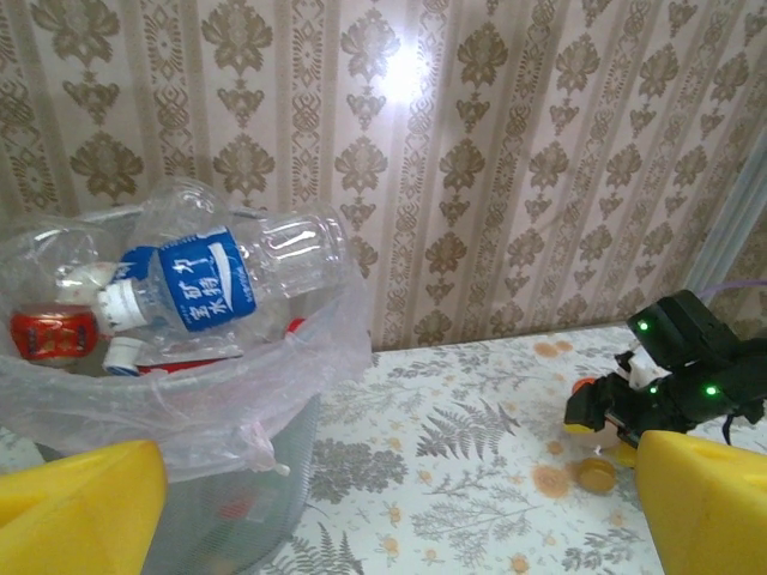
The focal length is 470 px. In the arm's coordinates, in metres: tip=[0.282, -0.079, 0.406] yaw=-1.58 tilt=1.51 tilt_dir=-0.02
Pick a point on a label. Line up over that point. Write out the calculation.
Label: at (204, 266)
Spot straight below the gripper: below the picture
Error right in the picture ≈ -0.110 m
Error up in the picture ≈ 0.193 m
Picture right, in the arm's axes = (cos(yaw), sin(yaw)) = (cos(-1.58), sin(-1.58)) = (-0.009, -1.000)
Picture up, in the arm's axes = (-sin(yaw), cos(yaw)) = (1.000, -0.009)
Move = error right × picture right + error up × picture up = -0.110 × (-0.009, -1.000) + 0.193 × (1.000, -0.009) = (0.194, 0.108) m
Goal = tip + move = (0.282, -0.079) + (0.194, 0.108) = (0.476, 0.029) m
Length of the move = √(0.194² + 0.108²) = 0.222 m
Lined up before the move (within 0.02 m)? 0.222 ≥ 0.02, so no
